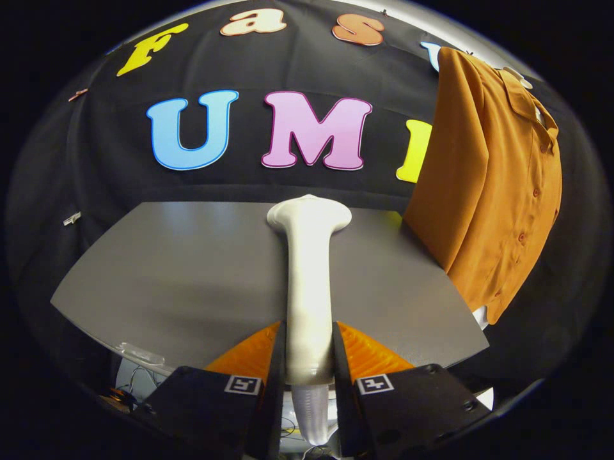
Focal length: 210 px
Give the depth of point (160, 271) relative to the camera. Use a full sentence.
In camera coordinates, point (160, 271) has a depth of 19.6 centimetres.
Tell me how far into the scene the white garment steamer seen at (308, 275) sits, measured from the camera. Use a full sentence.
The white garment steamer seen at (308, 275) is at a depth of 17.0 centimetres.
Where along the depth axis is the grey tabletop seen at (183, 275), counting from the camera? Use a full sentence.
The photo places the grey tabletop seen at (183, 275) at a depth of 19.8 centimetres.
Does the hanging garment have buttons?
Yes, it has buttons down its front.
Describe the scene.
A gripper with black and orange fingers holds a long white tool with a wide head over a grey tabletop. An orange-brown buttoned shirt hangs on the right. Behind it, colourful letters are fixed to a black cloth backdrop.
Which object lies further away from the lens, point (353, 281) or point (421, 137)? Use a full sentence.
Given point (353, 281) and point (421, 137), the farther one from the lens is point (421, 137).
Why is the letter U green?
It isn't green; it's blue.
